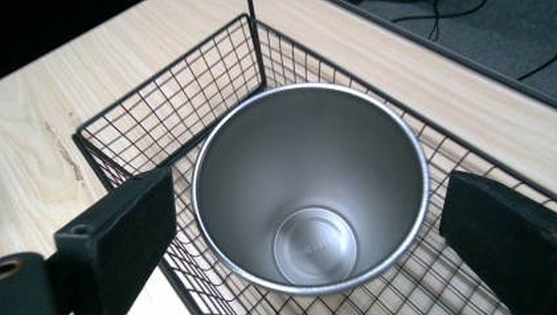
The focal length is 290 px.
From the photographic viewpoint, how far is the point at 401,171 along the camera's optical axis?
11.8 centimetres

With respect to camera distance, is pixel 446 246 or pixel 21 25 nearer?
pixel 446 246

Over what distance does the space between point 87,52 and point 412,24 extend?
1.313 m

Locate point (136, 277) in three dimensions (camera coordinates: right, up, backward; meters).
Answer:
(-0.034, -0.029, -0.069)

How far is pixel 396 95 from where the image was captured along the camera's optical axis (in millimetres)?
259

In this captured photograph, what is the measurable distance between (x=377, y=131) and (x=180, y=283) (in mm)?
107

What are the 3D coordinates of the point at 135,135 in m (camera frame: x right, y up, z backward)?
(-0.134, 0.021, -0.270)

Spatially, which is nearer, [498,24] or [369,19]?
[369,19]

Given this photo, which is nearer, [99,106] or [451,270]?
[451,270]

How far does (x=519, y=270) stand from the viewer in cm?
6.3

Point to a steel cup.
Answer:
(310, 191)

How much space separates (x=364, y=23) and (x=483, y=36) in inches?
47.50

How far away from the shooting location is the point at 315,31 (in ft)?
1.033

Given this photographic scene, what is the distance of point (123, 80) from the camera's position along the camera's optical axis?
1.018ft

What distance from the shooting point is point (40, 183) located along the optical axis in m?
0.254

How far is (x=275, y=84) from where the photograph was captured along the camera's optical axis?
0.280 m

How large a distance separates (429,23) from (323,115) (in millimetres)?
1407

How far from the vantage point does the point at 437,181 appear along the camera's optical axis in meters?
0.215
